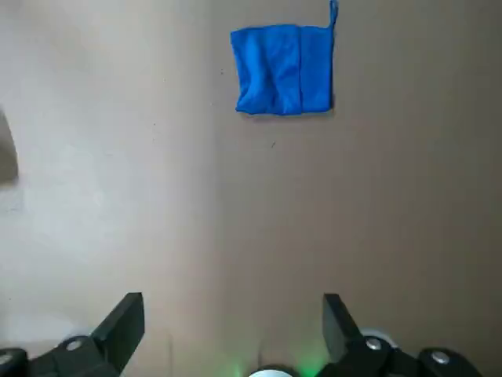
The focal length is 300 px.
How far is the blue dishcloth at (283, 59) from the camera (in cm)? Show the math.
Real span ≈ 17.1 cm
Opposite edges: (235, 63), (333, 56)
Span in the image = √((333 − 235)² + (63 − 56)²) = 98 px
Depth = focal length × real span / span in the image = 300 × 17.1 / 98 = 52.3 cm
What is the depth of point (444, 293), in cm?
63.8
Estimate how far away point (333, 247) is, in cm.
61.9
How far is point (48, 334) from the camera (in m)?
0.685
